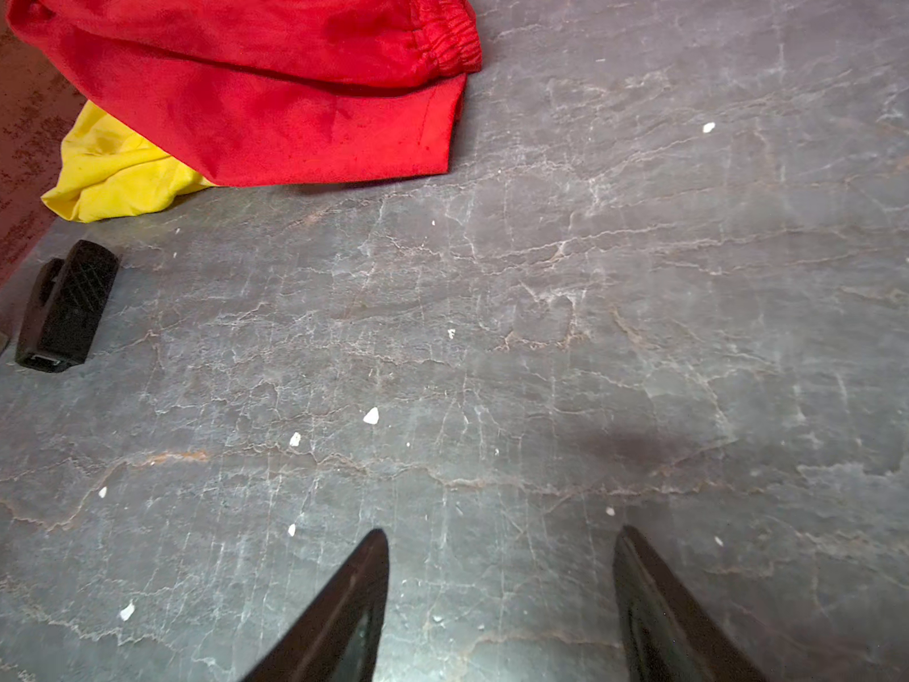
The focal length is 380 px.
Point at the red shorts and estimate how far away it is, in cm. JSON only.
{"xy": [265, 100], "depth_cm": 27.6}
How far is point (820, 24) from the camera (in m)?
0.224
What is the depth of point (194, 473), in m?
0.226
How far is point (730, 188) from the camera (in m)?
0.198
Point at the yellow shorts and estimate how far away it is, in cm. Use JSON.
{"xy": [117, 171], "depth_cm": 37.0}
